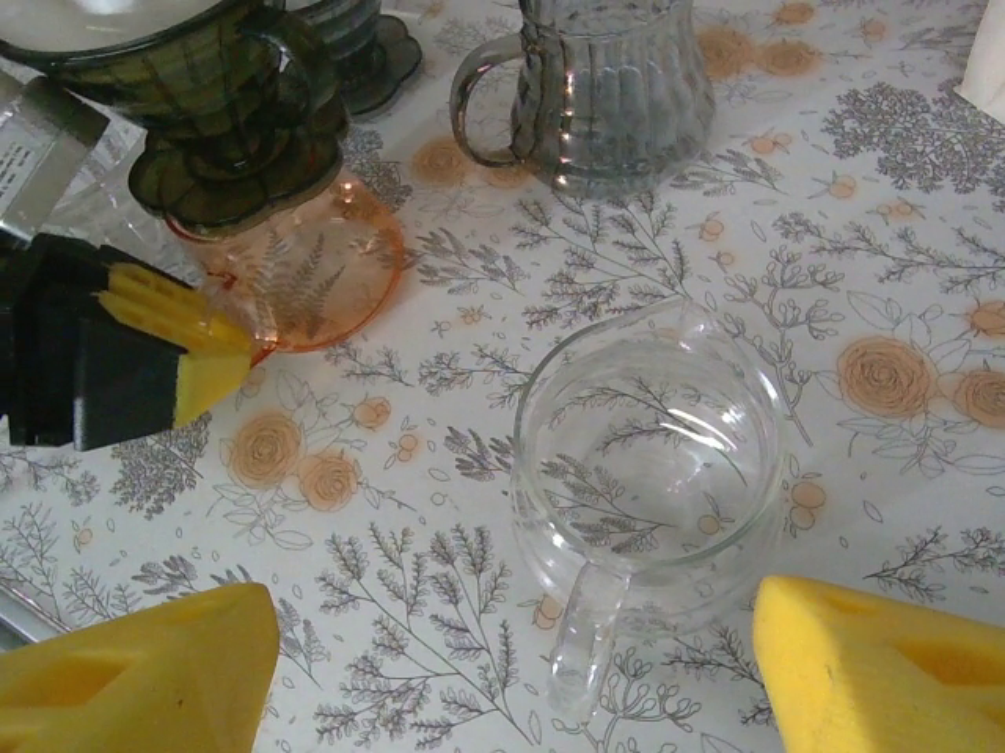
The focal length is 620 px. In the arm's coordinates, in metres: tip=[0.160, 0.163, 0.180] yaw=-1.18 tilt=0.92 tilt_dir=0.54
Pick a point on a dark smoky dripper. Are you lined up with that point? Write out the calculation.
Dark smoky dripper: pixel (212, 94)
Spot straight below the gripper: (594, 653)
Error right in the image ≈ -0.105 m
Error up in the image ≈ 0.169 m
Image right, in the arm's axes = (cos(yaw), sin(yaw)) = (cos(-1.18), sin(-1.18)) = (0.381, -0.925)
Image up, in the arm's axes = (-sin(yaw), cos(yaw)) = (0.925, 0.381)
Move = error right × image right + error up × image up = -0.105 × (0.381, -0.925) + 0.169 × (0.925, 0.381) = (0.116, 0.162) m
New position = tip + move = (0.160, 0.163) + (0.116, 0.162) = (0.276, 0.325) m
Distance to move = √(0.116² + 0.162²) = 0.199 m
Lined up (within 0.02 m)? 0.199 ≥ 0.02, so no
